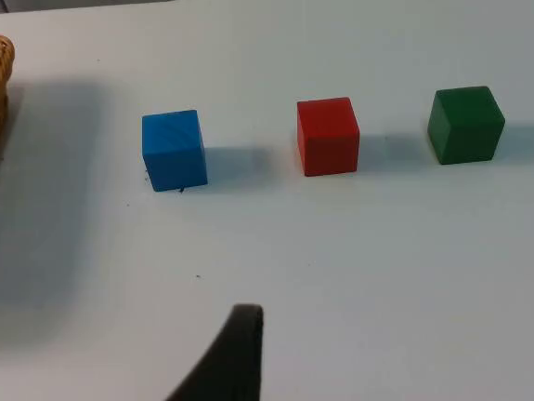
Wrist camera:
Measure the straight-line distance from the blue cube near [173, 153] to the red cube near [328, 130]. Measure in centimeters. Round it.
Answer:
13
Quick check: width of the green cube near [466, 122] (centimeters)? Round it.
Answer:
7
